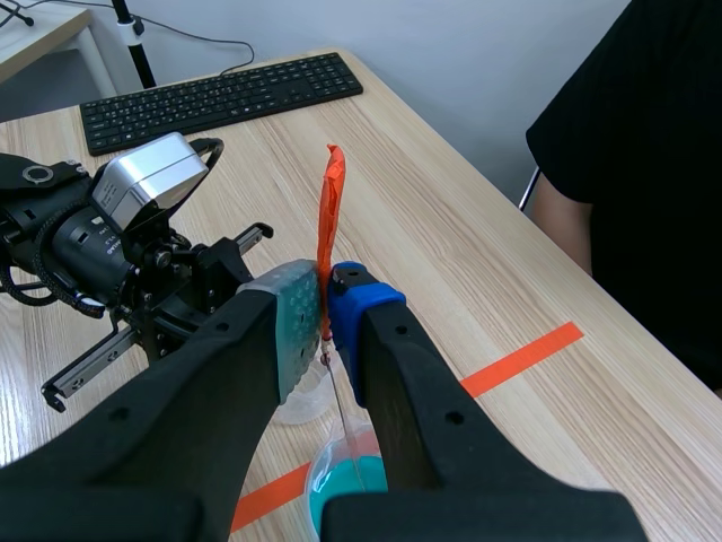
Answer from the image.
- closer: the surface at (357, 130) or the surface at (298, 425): The surface at (298, 425)
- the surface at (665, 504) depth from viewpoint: 0.358 meters
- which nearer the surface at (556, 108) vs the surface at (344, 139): The surface at (556, 108)
